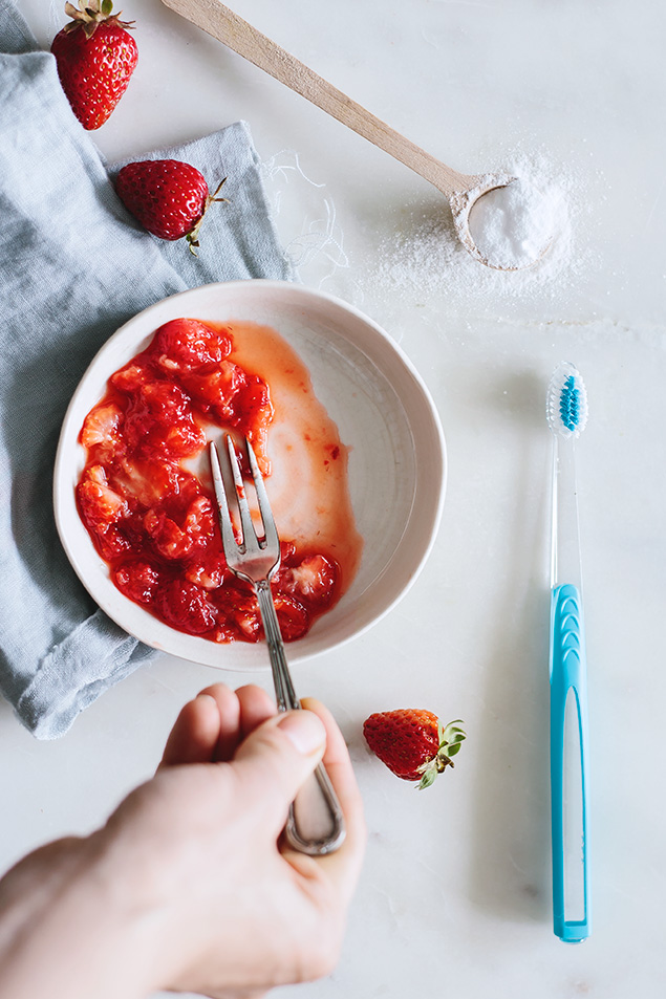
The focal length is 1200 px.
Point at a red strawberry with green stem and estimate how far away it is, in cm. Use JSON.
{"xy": [167, 197], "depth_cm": 38.8}
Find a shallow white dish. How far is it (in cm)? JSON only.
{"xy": [362, 421], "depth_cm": 41.4}
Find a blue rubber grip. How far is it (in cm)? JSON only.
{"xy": [560, 691], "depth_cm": 42.3}
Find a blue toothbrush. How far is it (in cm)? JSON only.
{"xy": [567, 669], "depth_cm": 42.2}
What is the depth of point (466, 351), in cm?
42.7
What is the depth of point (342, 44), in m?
0.423
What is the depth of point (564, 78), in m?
0.431
